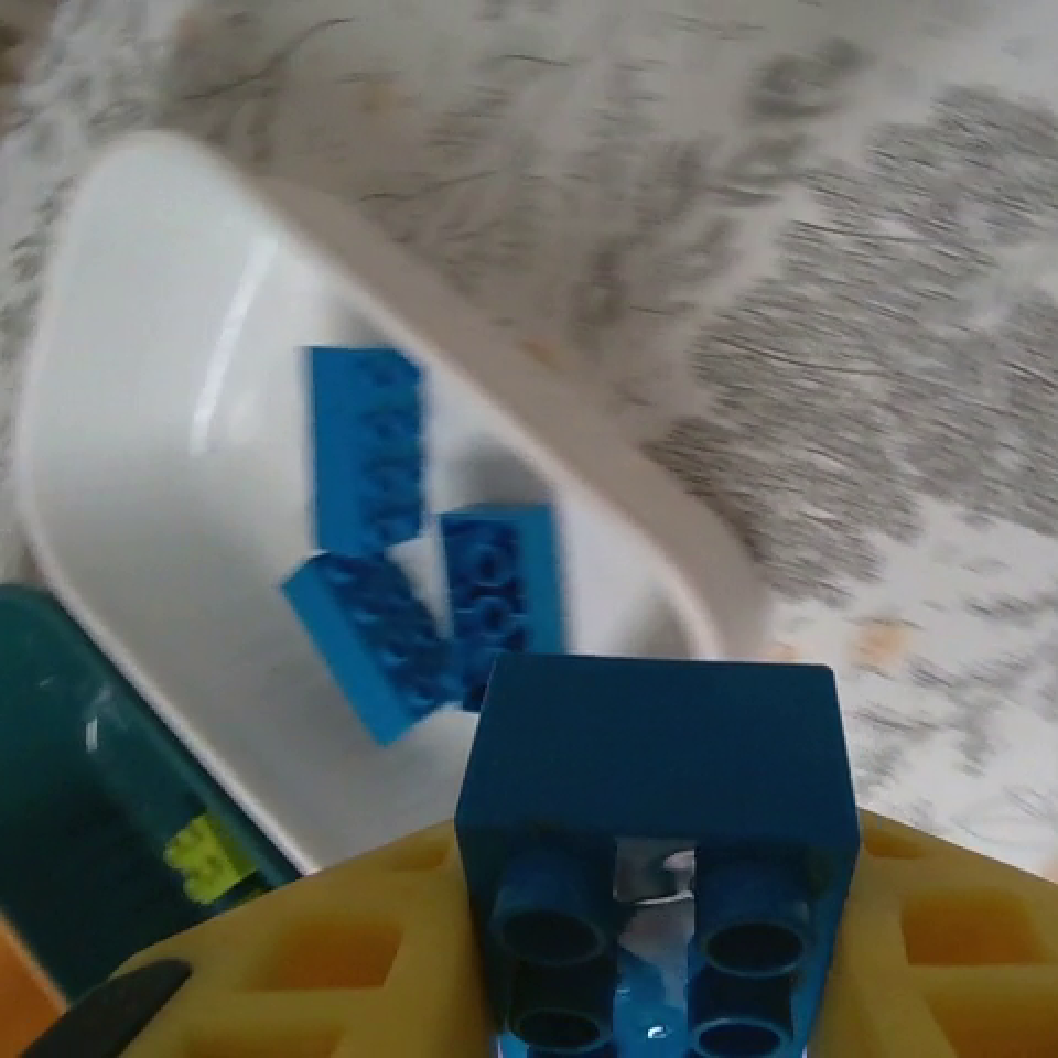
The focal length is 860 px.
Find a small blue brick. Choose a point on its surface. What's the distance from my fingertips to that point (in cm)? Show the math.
Where the fingertips would meet: at (647, 856), depth ≈ 9.3 cm
Small blue brick: at (358, 607), depth ≈ 27.5 cm
Forward = object depth − fingertip depth = 27.5 − 9.3 = 18.2 cm
Right of the fingertips ≈ -9.0 cm
Down from the fingertips ≈ -1.0 cm
Total distance = √(forward² + right² + down²) = √(18.2² + (-9.0)² + (-1.0)²) = 20.3 cm
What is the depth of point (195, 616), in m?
0.30
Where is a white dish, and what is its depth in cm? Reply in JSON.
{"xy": [197, 276], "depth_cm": 27.7}
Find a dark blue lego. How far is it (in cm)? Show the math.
Location: (501, 549)
Edge pixels: (450, 611), (561, 598)
Size in pixels = √((561 − 450)² + (611 − 598)²) = 112 px
True size ≈ 3.6 cm
Depth = focal length × true size ÷ size in pixels = 860 × 3.6 ÷ 112 = 27.6 cm
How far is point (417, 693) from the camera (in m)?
0.28
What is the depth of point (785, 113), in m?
0.21
